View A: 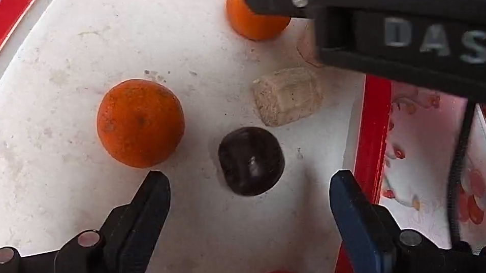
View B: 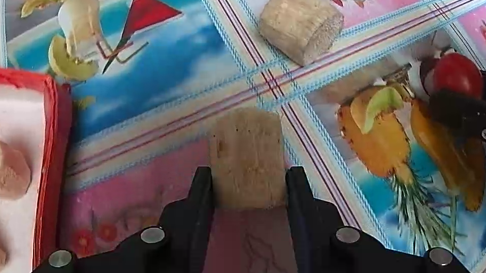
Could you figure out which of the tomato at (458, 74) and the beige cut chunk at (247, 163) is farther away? tomato
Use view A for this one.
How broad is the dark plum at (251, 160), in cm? 2.6
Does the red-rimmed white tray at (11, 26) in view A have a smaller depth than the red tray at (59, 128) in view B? nope
